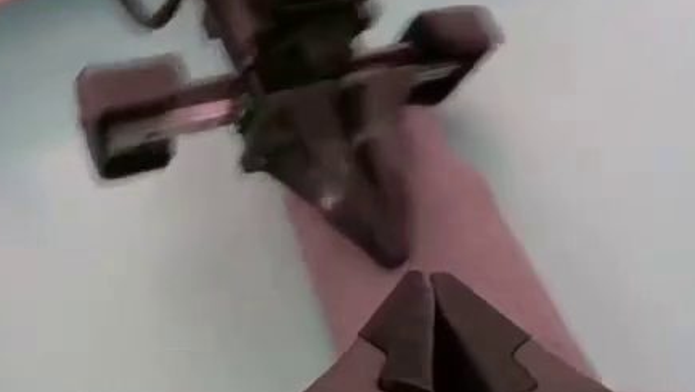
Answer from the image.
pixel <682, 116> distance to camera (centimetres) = 30
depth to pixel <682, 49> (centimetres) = 34
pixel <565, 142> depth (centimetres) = 32
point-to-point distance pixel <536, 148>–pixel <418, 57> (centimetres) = 11
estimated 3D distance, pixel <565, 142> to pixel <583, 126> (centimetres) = 2
